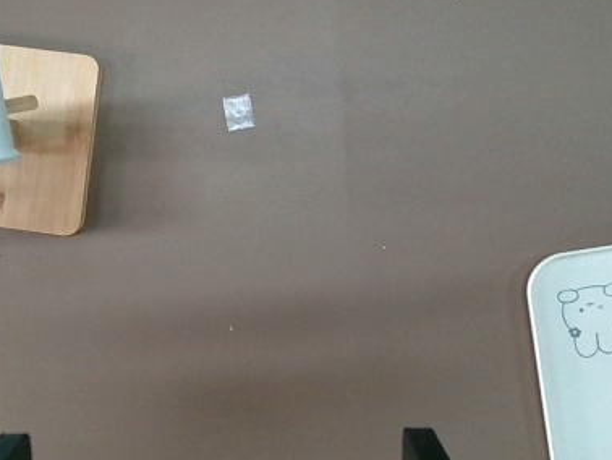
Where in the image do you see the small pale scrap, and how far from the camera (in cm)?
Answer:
(237, 112), 54.8 centimeters
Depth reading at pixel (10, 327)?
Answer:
~55.2 centimeters
